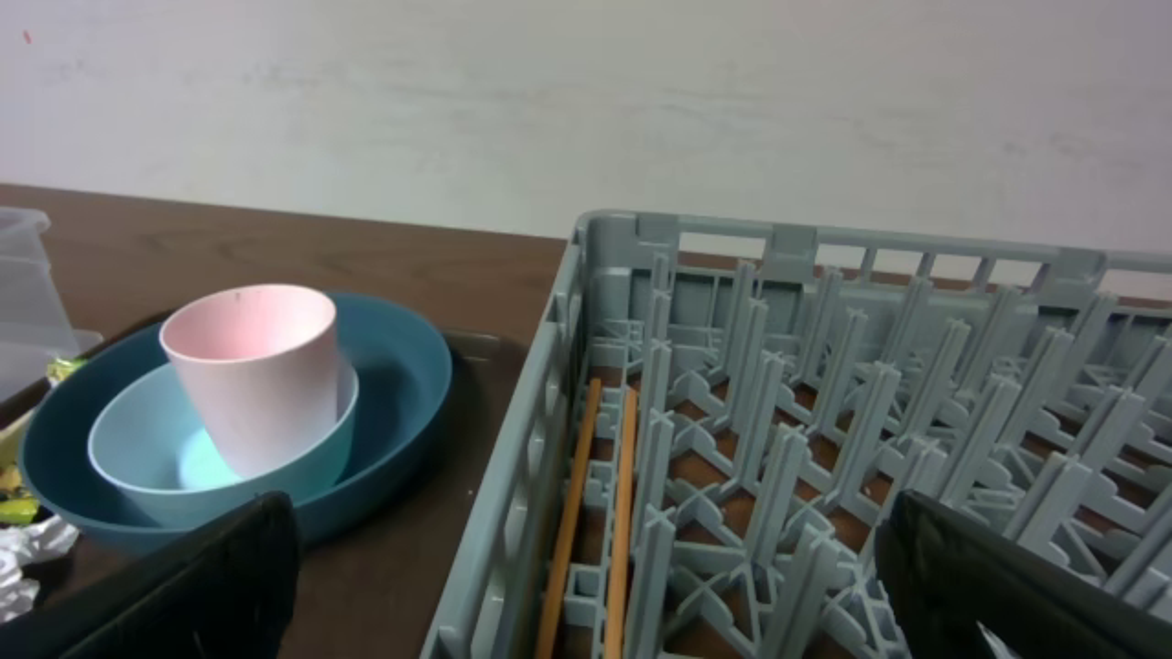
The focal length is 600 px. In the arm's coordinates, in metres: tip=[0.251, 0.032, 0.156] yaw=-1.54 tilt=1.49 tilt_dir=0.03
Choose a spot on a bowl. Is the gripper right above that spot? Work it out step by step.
Bowl: at (156, 458)
Where the gripper would land: below the image
Offset right in the image ≈ -0.210 m
Offset up in the image ≈ 0.156 m
Image right, in the arm's axes = (cos(yaw), sin(yaw)) = (cos(-1.54), sin(-1.54)) = (0.031, -1.000)
Image up, in the arm's axes = (-sin(yaw), cos(yaw)) = (1.000, 0.031)
Move = offset right · image right + offset up · image up = -0.210 · (0.031, -1.000) + 0.156 · (1.000, 0.031) = (0.149, 0.215) m
Target = tip + move = (0.251, 0.032) + (0.149, 0.215) = (0.400, 0.247) m
Length of the move = √(0.149² + 0.215²) = 0.262 m
Lined up (within 0.02 m)? 0.262 ≥ 0.02, so no
